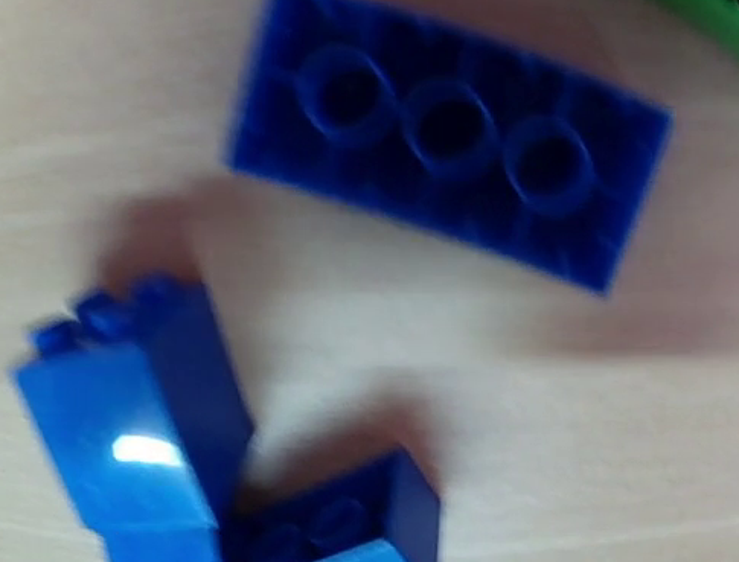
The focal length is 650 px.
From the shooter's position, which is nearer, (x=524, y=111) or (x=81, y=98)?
(x=524, y=111)

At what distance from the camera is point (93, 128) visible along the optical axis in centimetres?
12.1

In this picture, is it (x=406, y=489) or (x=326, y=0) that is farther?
(x=406, y=489)

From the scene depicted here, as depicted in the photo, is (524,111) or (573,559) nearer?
(524,111)

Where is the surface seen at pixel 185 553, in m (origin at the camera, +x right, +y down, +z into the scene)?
(-0.042, 0.062, 0.133)

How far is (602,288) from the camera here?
0.10 meters

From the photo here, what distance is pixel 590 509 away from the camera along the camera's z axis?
0.14 metres

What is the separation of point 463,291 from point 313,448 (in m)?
0.05

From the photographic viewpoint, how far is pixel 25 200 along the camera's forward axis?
0.13 metres

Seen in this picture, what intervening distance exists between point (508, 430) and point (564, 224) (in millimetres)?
52

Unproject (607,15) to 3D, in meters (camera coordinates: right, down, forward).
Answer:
(0.044, -0.049, 0.103)

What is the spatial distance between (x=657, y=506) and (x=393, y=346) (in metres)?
0.07

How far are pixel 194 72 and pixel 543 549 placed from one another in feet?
0.43

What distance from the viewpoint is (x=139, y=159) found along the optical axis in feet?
0.40

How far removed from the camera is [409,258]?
4.81 inches

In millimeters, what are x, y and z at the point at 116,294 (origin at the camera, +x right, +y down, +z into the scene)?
(-54, 2, 132)

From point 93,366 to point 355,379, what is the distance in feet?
0.18

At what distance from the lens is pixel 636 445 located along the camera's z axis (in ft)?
0.42

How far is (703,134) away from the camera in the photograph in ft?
0.35

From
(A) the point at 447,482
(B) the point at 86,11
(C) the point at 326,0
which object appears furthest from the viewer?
(A) the point at 447,482

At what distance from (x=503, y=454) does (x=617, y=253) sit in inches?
2.28

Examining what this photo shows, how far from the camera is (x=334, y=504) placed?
0.13 m

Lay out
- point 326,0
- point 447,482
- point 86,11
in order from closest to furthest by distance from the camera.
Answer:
point 326,0
point 86,11
point 447,482
